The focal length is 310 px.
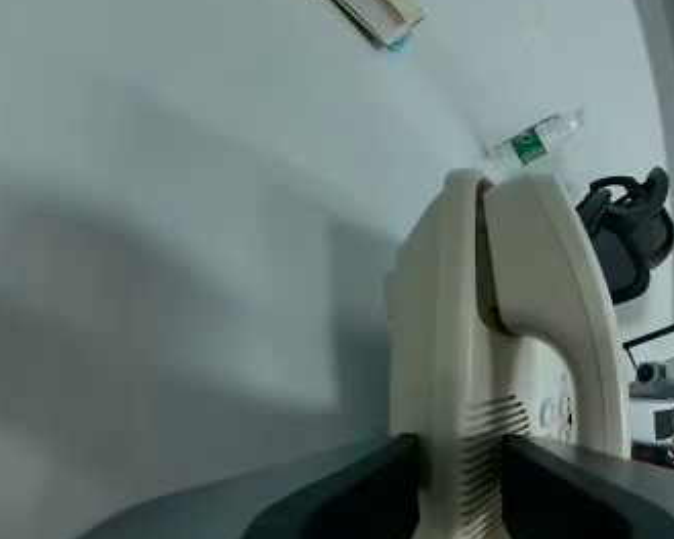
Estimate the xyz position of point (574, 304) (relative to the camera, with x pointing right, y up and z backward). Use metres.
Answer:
(0.072, -0.010, -0.075)

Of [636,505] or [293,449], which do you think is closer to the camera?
[636,505]

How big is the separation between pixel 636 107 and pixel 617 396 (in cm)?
119.3

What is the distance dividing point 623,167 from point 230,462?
1358 millimetres

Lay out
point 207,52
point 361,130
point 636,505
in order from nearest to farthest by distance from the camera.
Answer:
point 636,505 → point 207,52 → point 361,130

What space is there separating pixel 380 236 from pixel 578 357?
0.175m

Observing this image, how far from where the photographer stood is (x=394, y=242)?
0.245 meters

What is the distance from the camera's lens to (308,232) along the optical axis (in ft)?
0.616

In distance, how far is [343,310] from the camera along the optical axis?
0.180 metres

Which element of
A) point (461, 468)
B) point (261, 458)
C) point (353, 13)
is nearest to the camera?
point (461, 468)

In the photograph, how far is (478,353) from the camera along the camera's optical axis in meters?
0.087

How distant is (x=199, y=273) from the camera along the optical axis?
0.136m

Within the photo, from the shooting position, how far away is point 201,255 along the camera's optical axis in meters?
0.140

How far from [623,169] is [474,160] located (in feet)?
2.785

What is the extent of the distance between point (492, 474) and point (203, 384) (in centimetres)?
10.9

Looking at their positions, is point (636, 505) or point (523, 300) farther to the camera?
point (523, 300)

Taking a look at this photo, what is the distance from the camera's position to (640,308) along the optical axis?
52.47 inches

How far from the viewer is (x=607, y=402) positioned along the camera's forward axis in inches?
2.54

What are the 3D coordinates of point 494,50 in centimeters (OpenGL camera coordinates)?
(38.0, 62.6, -68.8)

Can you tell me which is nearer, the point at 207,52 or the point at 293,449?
the point at 293,449

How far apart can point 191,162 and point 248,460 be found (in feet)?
0.435

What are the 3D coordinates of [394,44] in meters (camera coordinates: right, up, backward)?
(0.065, 0.358, -0.438)

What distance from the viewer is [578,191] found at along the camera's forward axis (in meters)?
0.925
